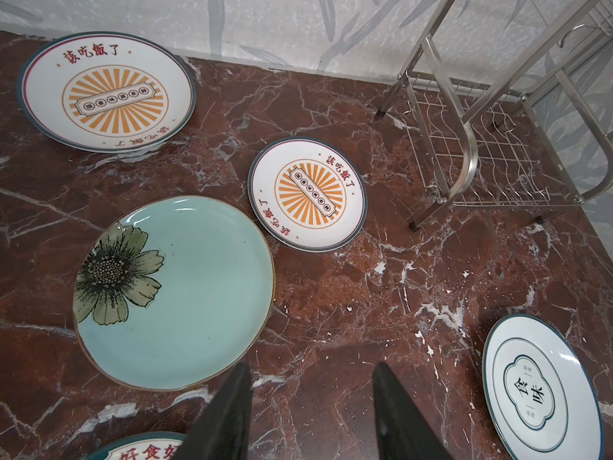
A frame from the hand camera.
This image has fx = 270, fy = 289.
### what is distance of the point at (86, 242) to the camera
Roughly 314 millimetres.

### Would you say the point at (208, 182) is behind the point at (166, 283), depth-wise, from the camera's view? (Y/N)
Y.

### Distance of the point at (2, 336) from camera < 200 millimetres? (Y/N)
N.

### What distance separates the point at (292, 146) from the camera?
Roughly 426 millimetres.

